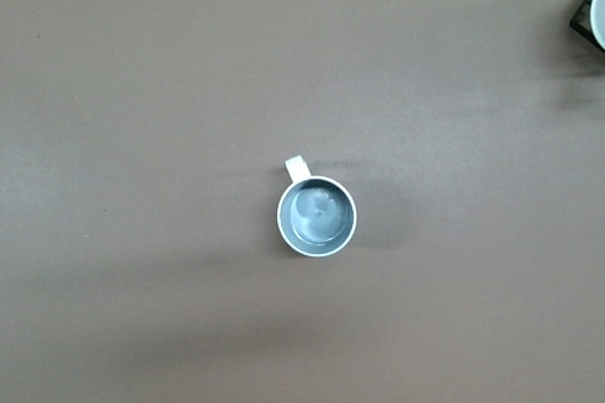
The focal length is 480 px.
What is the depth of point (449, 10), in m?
0.545
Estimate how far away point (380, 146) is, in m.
0.569
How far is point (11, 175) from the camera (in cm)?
56.5
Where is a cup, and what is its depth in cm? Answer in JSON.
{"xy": [316, 211], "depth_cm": 57.0}
